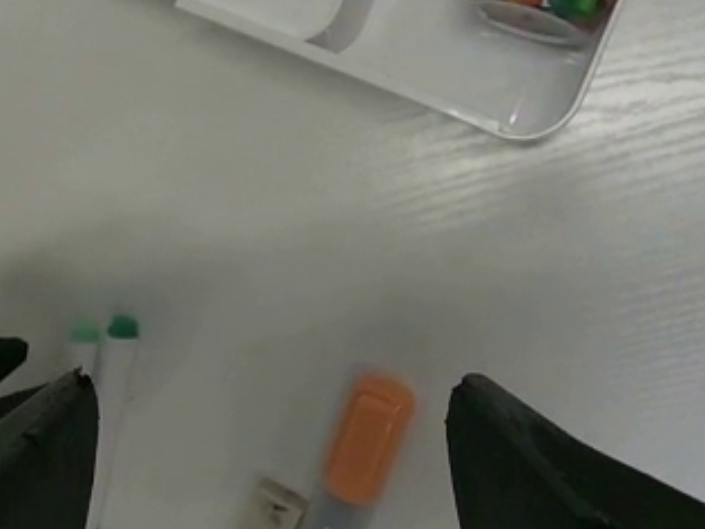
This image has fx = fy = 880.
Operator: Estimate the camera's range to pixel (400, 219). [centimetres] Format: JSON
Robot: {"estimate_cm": 32.4}
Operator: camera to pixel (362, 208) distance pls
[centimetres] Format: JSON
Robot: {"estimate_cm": 32.6}
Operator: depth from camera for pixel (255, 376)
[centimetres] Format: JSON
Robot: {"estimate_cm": 34.1}
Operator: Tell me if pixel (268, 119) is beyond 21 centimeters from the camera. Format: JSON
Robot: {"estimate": true}
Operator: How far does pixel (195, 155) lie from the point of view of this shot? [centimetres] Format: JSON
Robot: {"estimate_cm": 33.7}
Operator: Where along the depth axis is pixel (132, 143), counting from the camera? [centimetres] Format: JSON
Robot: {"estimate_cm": 34.2}
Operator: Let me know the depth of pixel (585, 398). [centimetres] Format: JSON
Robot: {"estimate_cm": 31.6}
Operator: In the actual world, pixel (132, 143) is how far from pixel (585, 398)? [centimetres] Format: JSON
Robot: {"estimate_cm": 19.5}
